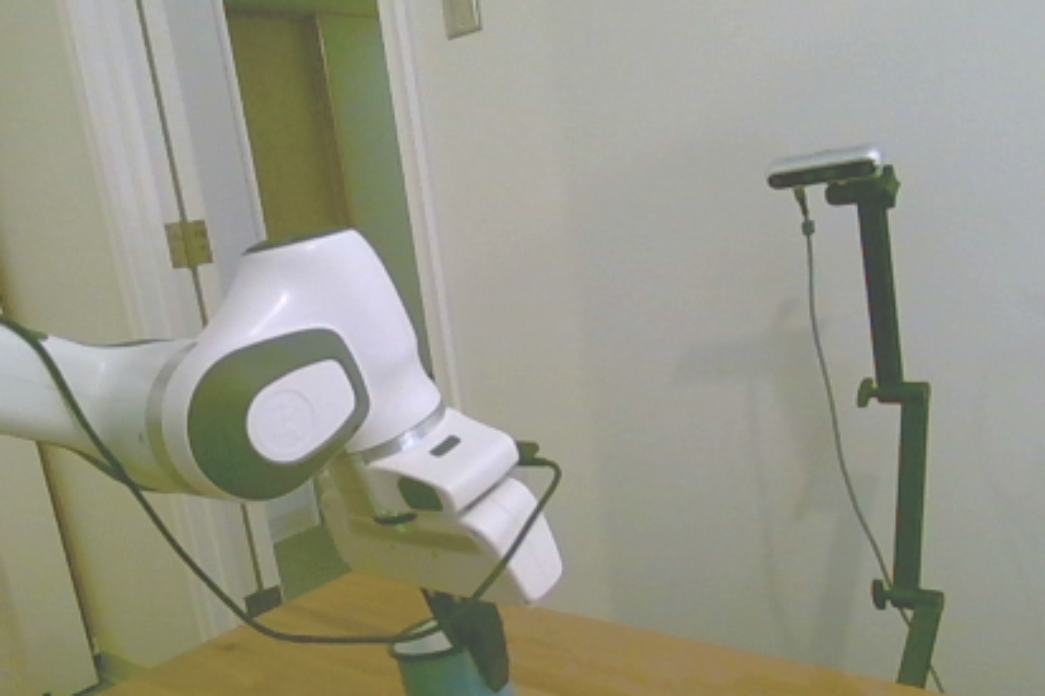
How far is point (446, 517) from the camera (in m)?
0.612
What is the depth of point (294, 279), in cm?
56.6
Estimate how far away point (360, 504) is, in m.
0.638
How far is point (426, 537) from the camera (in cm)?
66.4
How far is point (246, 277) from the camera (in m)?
0.576
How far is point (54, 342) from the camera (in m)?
0.580
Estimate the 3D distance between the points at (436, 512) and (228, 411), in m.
0.144
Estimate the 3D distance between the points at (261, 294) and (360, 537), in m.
0.218
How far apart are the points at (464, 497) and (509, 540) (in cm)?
4.0
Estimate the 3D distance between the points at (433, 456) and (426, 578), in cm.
11.1
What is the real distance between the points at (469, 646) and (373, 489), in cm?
15.8
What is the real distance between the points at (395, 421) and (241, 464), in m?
0.111
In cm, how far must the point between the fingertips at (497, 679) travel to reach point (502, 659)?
2.2
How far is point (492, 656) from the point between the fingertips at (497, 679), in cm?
3.1
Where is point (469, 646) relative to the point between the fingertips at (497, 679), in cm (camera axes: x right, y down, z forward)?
-2.0, -2.9, -2.3
